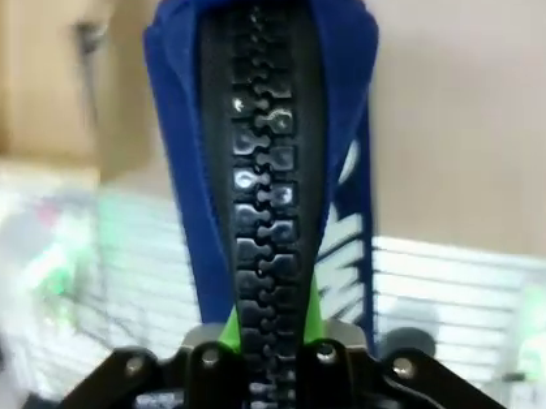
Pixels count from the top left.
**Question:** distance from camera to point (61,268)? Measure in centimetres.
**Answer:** Roughly 64.3 centimetres from the viewpoint.

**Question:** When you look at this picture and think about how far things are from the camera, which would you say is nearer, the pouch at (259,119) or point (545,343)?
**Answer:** It looks like the pouch at (259,119) is nearer.

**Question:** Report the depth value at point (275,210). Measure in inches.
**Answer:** About 3.9 inches.

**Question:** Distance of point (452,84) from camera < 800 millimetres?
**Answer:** yes

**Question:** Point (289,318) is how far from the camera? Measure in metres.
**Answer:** Its depth is about 0.104 metres.

